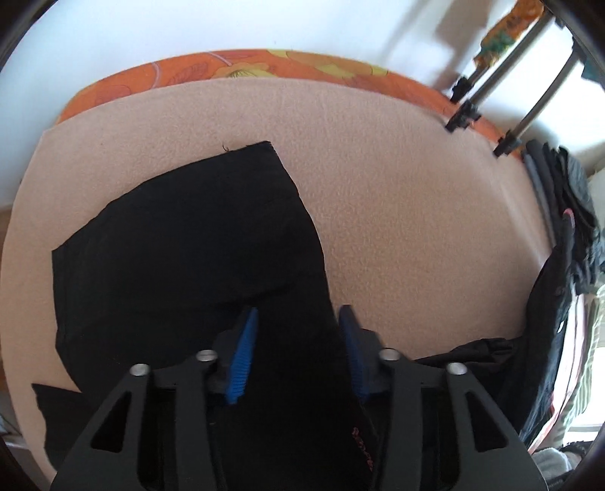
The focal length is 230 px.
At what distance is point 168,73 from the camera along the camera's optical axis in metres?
0.175

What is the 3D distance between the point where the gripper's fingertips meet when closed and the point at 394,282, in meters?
0.063

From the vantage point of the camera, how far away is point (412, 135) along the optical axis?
183mm

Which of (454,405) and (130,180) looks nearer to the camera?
(454,405)

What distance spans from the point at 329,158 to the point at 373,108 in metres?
0.089

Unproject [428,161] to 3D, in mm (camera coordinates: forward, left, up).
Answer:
(177, -115, 84)

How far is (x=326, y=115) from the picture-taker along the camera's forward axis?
0.554ft

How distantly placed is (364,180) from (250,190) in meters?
0.078

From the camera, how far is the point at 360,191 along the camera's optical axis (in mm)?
153

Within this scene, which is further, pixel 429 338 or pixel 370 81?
pixel 370 81

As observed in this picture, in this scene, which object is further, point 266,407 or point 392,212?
point 392,212

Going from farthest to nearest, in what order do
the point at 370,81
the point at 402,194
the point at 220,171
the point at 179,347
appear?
the point at 370,81 > the point at 402,194 > the point at 220,171 > the point at 179,347

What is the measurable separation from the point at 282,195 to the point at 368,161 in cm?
7.4

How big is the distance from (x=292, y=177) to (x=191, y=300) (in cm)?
9.7

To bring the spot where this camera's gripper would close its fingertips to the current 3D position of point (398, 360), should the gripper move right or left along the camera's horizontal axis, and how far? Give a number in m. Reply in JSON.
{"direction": "right", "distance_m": 0.036}

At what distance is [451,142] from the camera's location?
0.196m

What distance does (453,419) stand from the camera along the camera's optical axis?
1.83 inches

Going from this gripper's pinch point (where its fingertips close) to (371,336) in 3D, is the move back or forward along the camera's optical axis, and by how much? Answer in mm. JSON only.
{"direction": "back", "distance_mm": 38}

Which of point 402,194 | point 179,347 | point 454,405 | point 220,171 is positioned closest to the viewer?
point 454,405

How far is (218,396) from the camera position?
0.210 feet

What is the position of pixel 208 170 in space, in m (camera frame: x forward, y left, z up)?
(0.138, 0.059, 0.055)

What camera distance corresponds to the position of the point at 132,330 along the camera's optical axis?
0.116 meters

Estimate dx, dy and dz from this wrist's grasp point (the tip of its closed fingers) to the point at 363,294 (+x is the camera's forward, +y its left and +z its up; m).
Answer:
(0.004, -0.038, 0.012)

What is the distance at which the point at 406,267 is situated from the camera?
14.3cm

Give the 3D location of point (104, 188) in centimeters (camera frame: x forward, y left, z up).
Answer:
(12.4, 14.3, 4.9)

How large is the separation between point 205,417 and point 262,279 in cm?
8.2

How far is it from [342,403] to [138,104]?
0.295 m
